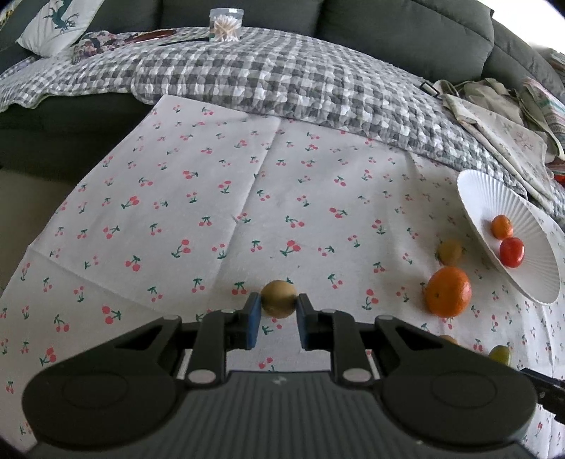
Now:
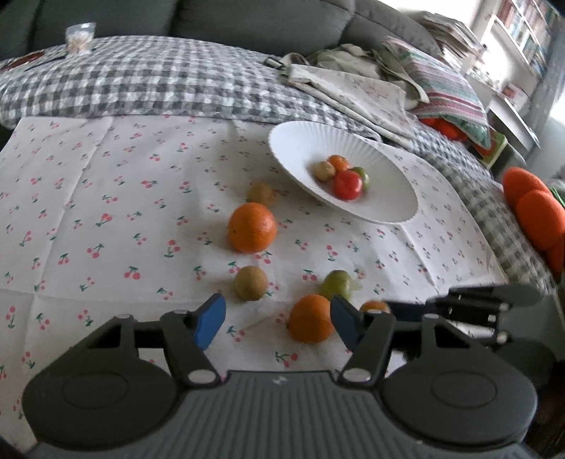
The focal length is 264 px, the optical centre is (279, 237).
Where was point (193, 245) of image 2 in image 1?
[392, 300]
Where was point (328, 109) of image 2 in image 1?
[489, 156]
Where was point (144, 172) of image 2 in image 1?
[330, 197]
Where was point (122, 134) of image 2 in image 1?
[294, 142]
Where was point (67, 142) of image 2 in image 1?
[227, 136]
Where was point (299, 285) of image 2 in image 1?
hidden
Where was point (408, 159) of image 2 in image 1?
[548, 224]
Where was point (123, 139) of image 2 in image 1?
[297, 149]
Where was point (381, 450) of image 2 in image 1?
on the gripper
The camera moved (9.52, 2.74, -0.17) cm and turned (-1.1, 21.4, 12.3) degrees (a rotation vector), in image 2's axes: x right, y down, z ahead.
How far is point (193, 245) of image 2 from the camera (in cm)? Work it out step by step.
Same point in image 1: (392, 300)
Lens distortion: too large to triangulate
Depth ≈ 21.8 cm
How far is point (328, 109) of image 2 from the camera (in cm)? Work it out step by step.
Same point in image 1: (489, 156)
Lens distortion: too large to triangulate
Depth ≈ 45.1 cm
